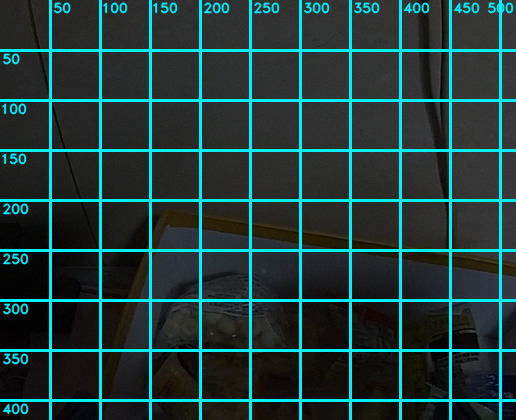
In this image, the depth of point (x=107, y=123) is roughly twenty-eight centimetres.
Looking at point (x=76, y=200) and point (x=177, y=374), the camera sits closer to point (x=177, y=374).
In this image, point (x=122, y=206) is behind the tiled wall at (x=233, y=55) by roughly nine centimetres.
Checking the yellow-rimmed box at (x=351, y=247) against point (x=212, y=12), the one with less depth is point (x=212, y=12).
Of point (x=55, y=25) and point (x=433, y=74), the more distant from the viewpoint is point (x=433, y=74).
